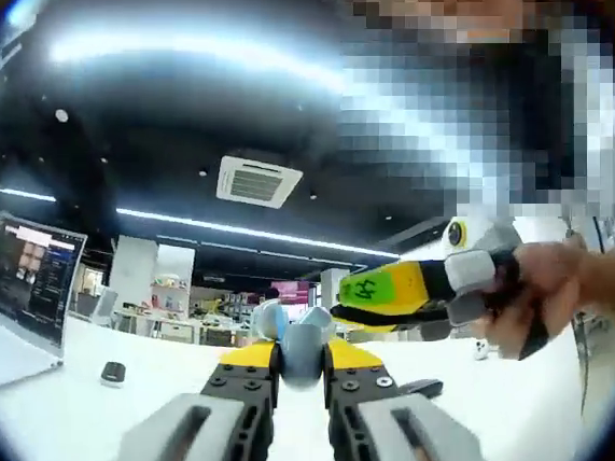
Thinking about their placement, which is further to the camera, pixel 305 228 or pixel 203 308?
pixel 203 308

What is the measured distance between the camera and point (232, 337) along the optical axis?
3.419 m

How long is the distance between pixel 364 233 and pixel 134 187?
423.8cm

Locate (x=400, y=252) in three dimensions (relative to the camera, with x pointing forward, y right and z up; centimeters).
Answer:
(540.0, 235.2, -55.1)

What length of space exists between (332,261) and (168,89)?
5152 millimetres

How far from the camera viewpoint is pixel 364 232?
4.403 m

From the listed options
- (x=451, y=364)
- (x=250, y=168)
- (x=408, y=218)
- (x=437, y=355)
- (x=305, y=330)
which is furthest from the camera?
(x=408, y=218)

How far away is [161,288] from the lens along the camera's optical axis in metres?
3.168

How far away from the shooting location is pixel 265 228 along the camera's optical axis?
161.88 inches

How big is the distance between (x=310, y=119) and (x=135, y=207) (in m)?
3.336

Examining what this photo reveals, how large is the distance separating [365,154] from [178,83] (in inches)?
84.07

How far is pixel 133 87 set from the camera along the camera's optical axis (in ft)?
4.393

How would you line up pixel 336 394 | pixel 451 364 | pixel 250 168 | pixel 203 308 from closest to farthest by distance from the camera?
1. pixel 336 394
2. pixel 451 364
3. pixel 250 168
4. pixel 203 308

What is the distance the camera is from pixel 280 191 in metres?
2.819

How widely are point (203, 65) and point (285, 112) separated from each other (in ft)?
2.987

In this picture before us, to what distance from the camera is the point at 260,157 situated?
239.2cm

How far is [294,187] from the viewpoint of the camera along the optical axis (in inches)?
119.32

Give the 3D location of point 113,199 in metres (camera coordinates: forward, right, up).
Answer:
(2.862, -3.382, 0.563)

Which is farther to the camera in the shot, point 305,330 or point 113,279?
point 113,279

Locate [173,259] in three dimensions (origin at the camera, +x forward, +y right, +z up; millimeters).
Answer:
(3557, -2402, -508)

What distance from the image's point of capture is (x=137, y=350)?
0.484 meters

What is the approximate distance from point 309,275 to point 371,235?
2.470 meters

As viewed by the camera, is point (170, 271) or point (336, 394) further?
point (170, 271)
